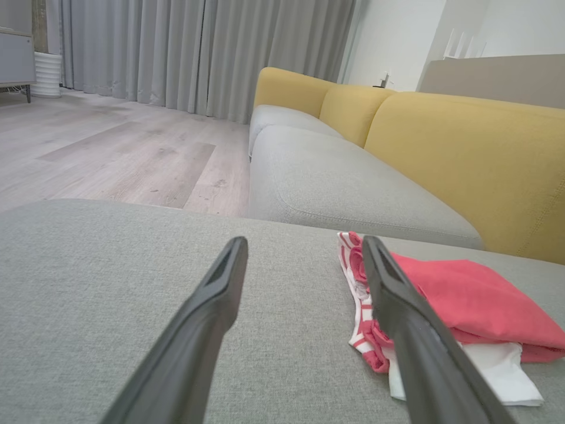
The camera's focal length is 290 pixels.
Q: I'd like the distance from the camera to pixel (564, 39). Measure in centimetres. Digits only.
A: 109.7
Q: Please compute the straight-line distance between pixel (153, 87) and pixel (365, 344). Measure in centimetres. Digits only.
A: 369.1
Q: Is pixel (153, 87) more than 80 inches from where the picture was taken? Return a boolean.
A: True
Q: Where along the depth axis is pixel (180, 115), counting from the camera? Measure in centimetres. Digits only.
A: 318.0
